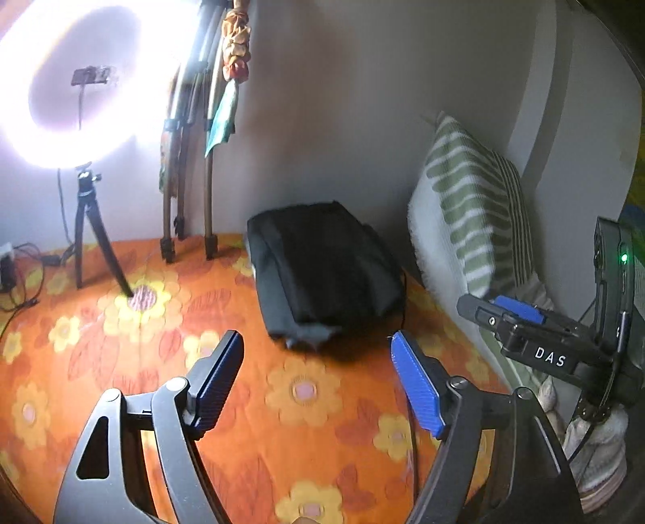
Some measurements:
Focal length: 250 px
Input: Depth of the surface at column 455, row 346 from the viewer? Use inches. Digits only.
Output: 16
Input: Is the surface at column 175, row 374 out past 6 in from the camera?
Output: Yes
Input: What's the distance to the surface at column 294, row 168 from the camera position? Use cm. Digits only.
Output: 48
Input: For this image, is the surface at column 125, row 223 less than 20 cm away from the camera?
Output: No
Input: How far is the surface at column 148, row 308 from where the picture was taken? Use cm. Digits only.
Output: 31
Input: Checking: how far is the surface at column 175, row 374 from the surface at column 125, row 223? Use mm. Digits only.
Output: 336
